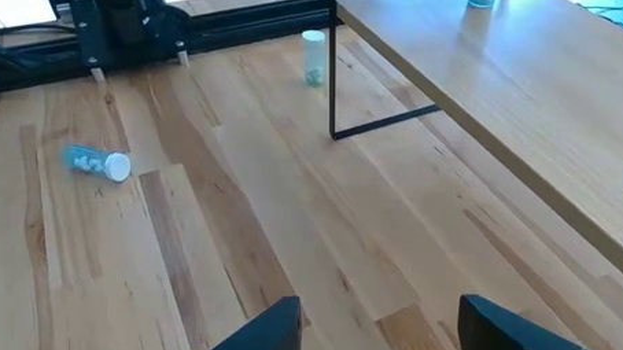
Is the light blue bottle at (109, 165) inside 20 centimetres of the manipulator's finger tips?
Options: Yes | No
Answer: No
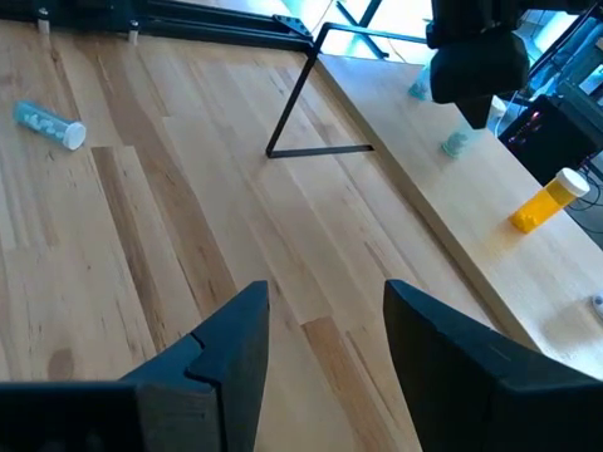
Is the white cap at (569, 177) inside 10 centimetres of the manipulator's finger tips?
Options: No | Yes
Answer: No
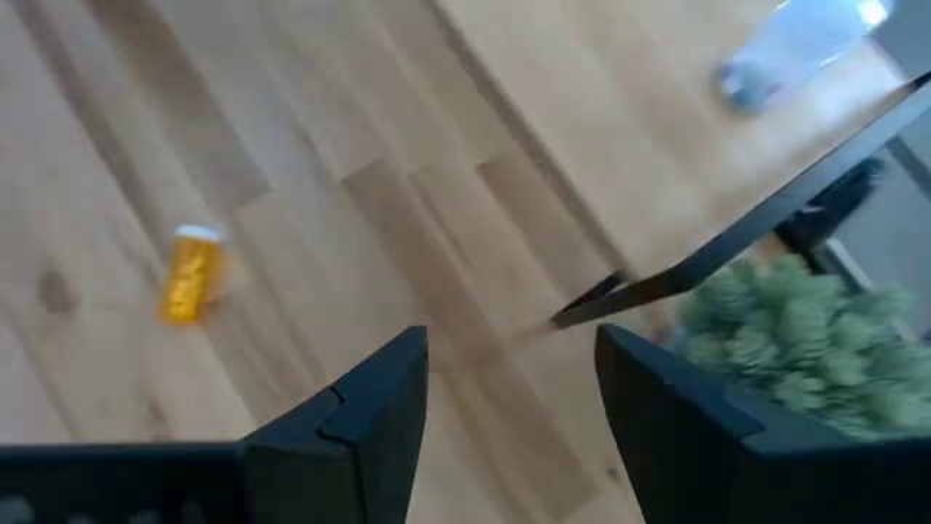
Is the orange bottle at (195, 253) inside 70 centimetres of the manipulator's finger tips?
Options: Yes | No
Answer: Yes
